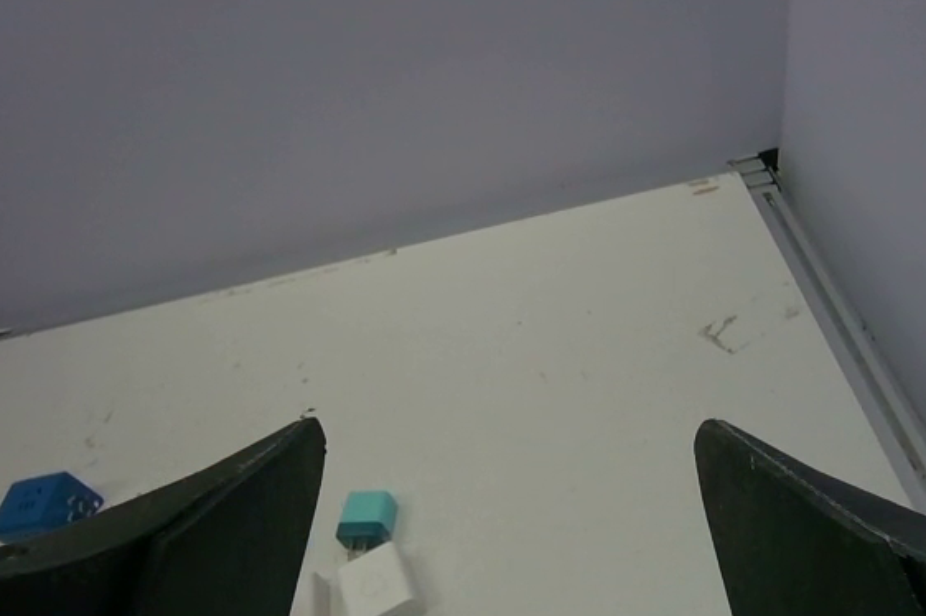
Counting only the direction the gripper points, the separate white plug seen at <381, 602> is ahead of the jaw tips by 89 millimeters.
With respect to the gripper tips, the lateral displacement of the separate white plug seen at <381, 602> is 100 millimeters left.
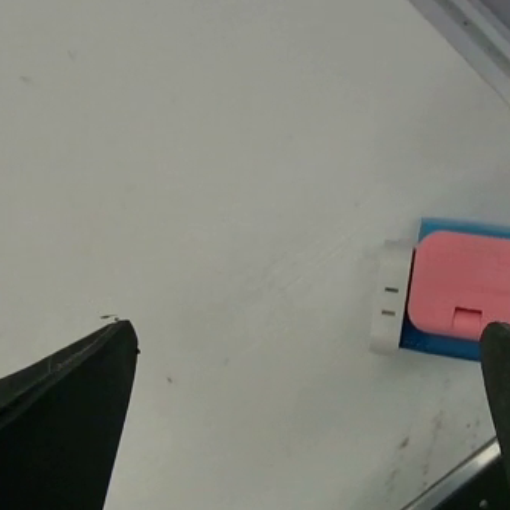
Counting only the direction the gripper points, the blue cube socket seen at <420, 341> is ahead of the jaw tips by 102 millimeters.
With respect to the gripper tips, the lateral displacement of the blue cube socket seen at <420, 341> is 62 millimeters right.
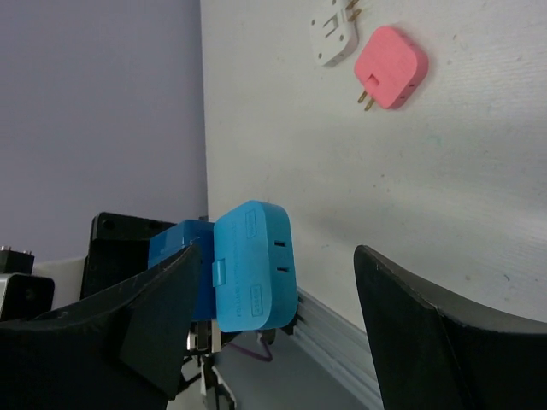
Counting only the direction the gripper points, the white plug seen at <335, 40> is ahead of the jaw tips by 280 millimeters.
With respect to the gripper tips, the lateral displacement of the pink plug seen at <391, 66> is 100 millimeters right.
